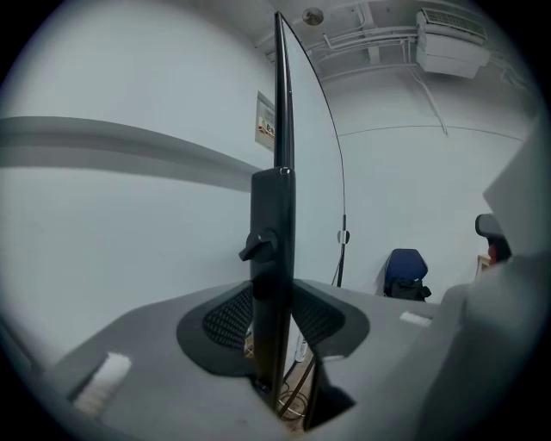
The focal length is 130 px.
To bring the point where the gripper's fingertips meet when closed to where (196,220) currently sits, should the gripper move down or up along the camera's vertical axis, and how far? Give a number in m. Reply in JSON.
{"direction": "up", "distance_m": 0.047}

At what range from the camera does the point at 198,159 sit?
73.6cm

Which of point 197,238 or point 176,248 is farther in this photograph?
point 197,238

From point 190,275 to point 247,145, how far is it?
0.965 meters

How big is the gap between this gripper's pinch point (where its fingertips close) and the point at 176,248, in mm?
789

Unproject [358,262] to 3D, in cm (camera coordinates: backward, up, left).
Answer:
(-130.9, -50.2, -97.9)

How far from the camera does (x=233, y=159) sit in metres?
0.798

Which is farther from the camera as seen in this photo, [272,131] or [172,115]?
[272,131]

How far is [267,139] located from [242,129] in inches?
12.53

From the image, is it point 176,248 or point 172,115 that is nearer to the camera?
point 172,115

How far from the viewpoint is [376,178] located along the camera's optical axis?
3.865 ft

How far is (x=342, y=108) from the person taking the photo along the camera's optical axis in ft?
4.225

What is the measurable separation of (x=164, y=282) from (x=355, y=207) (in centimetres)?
179.9

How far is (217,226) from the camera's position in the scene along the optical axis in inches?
34.62

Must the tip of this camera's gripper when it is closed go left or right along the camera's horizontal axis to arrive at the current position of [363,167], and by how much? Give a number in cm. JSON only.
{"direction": "right", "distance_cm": 101.6}

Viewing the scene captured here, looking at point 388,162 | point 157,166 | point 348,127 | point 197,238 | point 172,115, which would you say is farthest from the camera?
point 348,127

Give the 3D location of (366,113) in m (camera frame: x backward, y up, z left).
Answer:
(-1.129, 1.307, -1.137)

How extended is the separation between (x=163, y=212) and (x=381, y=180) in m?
1.905

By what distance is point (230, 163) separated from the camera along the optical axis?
0.863 meters

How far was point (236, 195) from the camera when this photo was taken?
3.332 feet

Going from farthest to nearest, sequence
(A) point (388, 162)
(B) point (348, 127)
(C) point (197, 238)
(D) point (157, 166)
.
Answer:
(B) point (348, 127), (A) point (388, 162), (C) point (197, 238), (D) point (157, 166)

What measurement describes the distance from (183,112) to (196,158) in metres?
0.301

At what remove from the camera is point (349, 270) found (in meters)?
1.367

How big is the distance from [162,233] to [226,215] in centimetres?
45.9

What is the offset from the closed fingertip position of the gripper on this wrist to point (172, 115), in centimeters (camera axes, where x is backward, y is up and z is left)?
(-31.9, 55.3, 49.7)

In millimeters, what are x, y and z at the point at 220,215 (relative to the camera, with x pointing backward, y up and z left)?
(-902, 24, 386)

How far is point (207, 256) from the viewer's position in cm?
80.6
